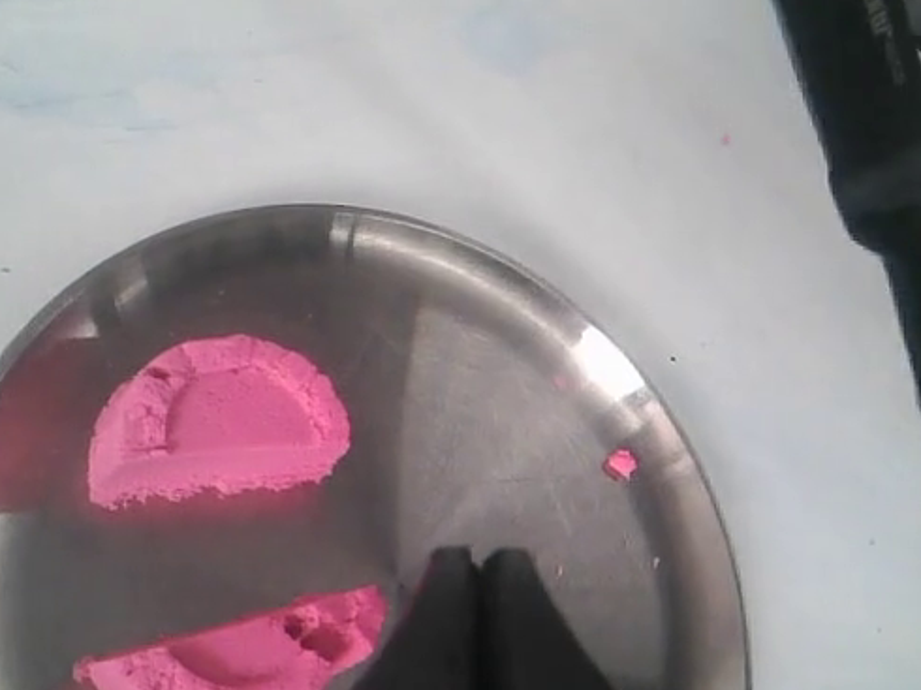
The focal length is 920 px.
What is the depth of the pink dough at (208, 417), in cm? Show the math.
Physical size ≈ 6.9 cm
Endpoints: (95, 429), (340, 404)
Apparent size = √((340 - 95)² + (429 - 404)²) = 246 px
Distance from the camera = focal length · physical size / apparent size = 920 · 6.9 / 246 = 25.8 cm
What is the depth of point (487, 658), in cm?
9.1
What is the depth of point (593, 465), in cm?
35.5
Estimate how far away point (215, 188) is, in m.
0.332
